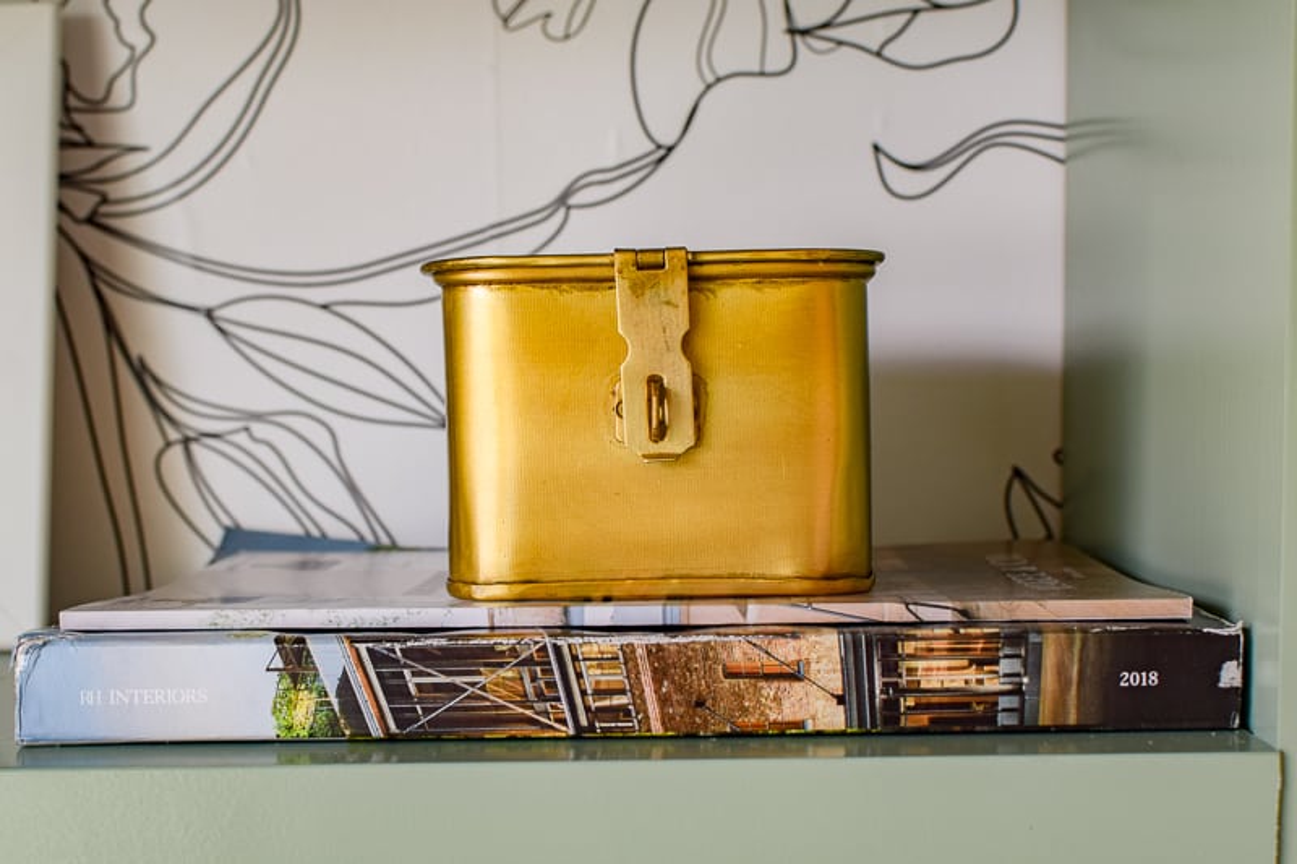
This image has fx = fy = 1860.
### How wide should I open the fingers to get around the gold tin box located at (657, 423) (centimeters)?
~10.1 centimeters

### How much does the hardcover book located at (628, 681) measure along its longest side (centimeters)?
~28.6 centimeters

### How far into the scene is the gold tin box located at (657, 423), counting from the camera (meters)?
~0.444 meters

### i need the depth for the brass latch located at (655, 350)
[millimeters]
~445 millimeters

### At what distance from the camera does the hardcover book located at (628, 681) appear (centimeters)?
~43.4 centimeters

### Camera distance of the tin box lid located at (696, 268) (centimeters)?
~44.5 centimeters

